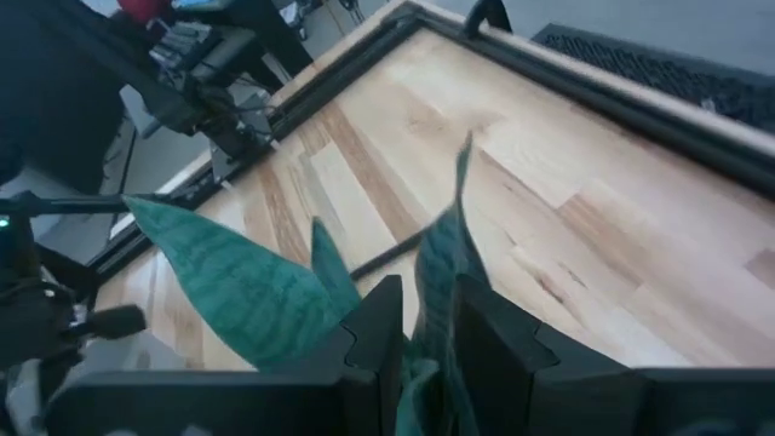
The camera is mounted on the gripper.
Must the jaws be moved left so they line up with the leaf @ <259, 297>? Yep.
How far are you from the black frame rail? Measure from the fingertips. Use millimeters. 299
tcp to the leaf @ <259, 297> along the approach axis, how far
Use millimeters. 38
